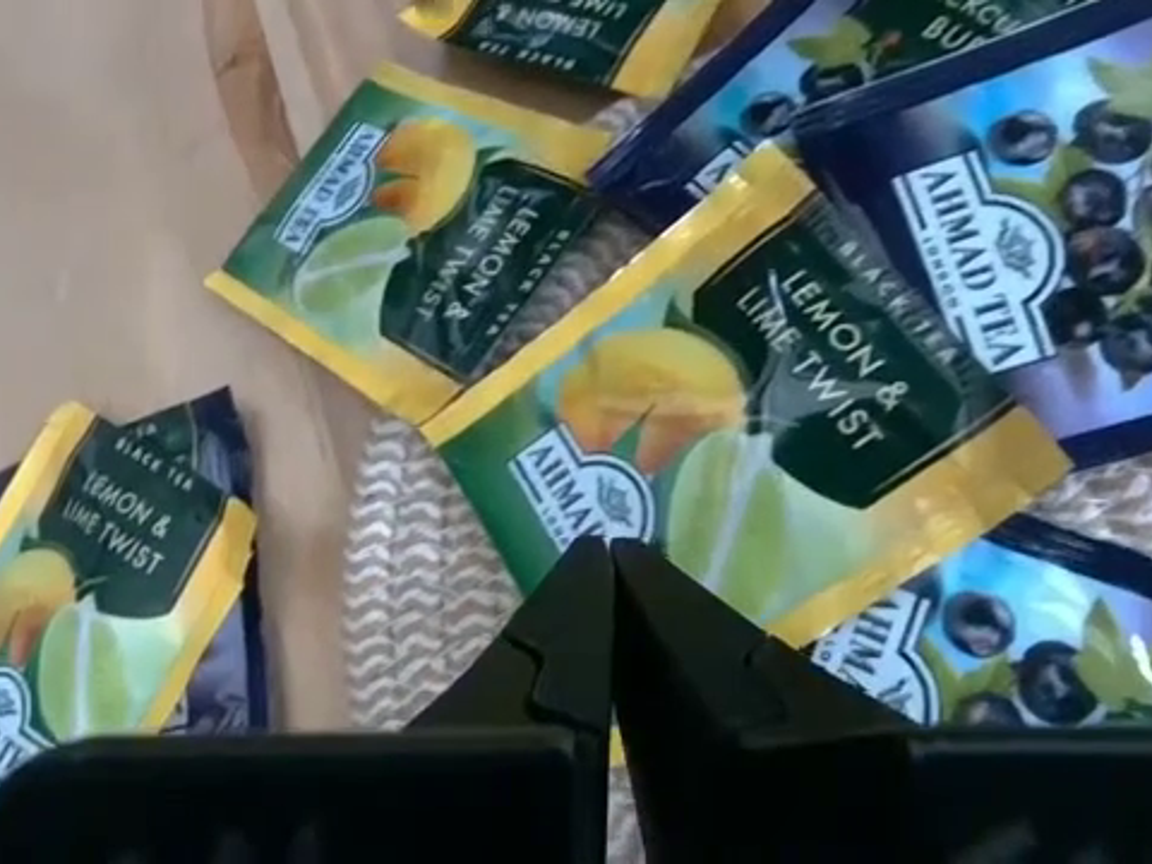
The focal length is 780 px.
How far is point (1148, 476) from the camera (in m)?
0.10
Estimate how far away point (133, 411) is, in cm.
16.8
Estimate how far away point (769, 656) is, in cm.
7.0
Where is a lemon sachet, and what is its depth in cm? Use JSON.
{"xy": [54, 651], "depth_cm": 14.2}
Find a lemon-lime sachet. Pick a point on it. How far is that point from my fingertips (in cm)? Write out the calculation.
Where the fingertips would meet: pixel (618, 566), depth ≈ 10.9 cm
Lemon-lime sachet: pixel (394, 255), depth ≈ 15.2 cm
Forward = object depth - fingertip depth = 15.2 - 10.9 = 4.3 cm
Right of the fingertips ≈ -4.0 cm
Down from the fingertips ≈ -5.3 cm
Total distance = sqrt(forward^2 + right^2 + down^2) = sqrt(4.3^2 + (-4.0)^2 + (-5.3)^2) = 7.9 cm
